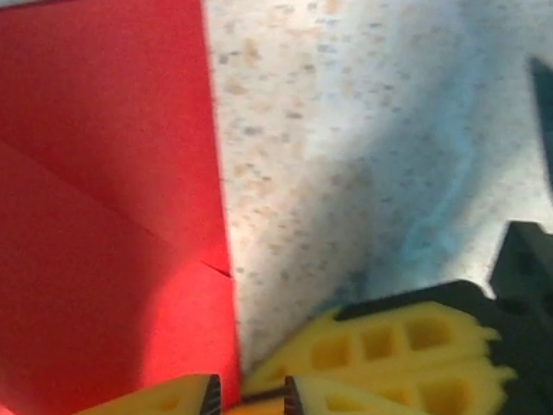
[request] Distance from camera: which is greater, the spot at pixel x=503, y=94 or the spot at pixel x=321, y=369? Reply in plain English.
[reply] Looks like the spot at pixel x=503, y=94.
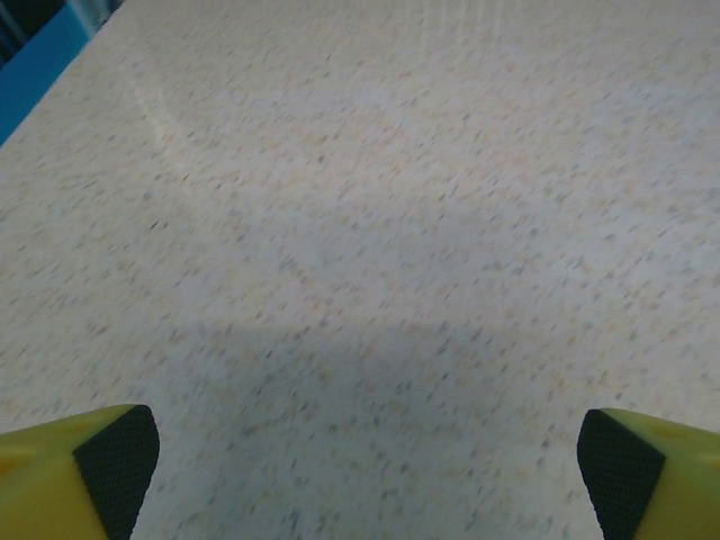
[request] Distance from camera: which is greater, the spot at pixel x=666, y=47 or the spot at pixel x=611, y=306? Reply in plain English.
[reply] Looks like the spot at pixel x=666, y=47.
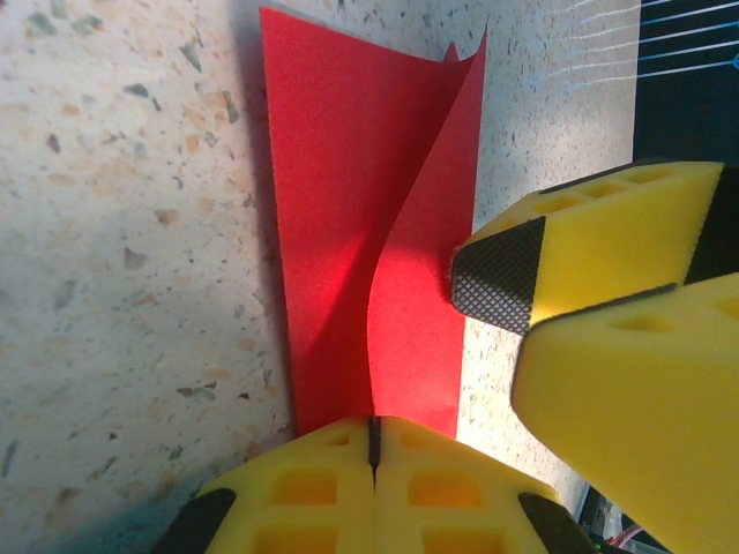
[request] Distance from camera: which is greater, the spot at pixel x=226, y=216 or the spot at pixel x=423, y=94? Reply in plain English.
[reply] Looks like the spot at pixel x=423, y=94.
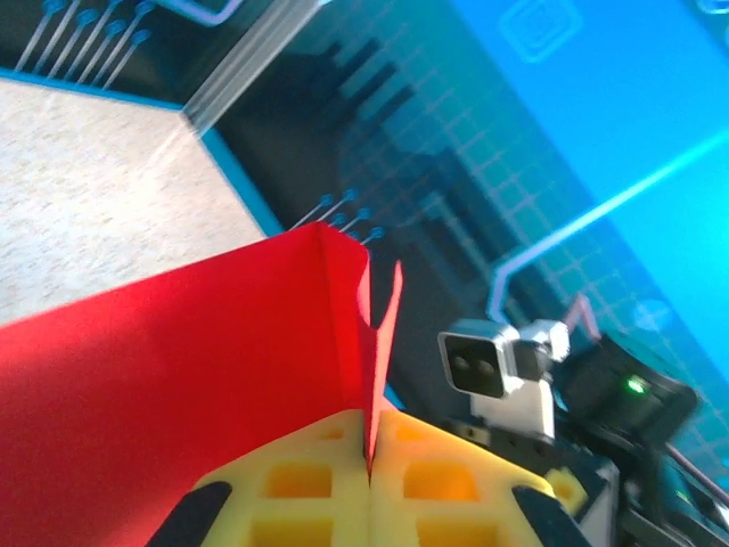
[request] Distance from camera: which is greater, the spot at pixel x=562, y=129 or the spot at pixel x=273, y=41? Reply in plain English.
[reply] Looks like the spot at pixel x=273, y=41.
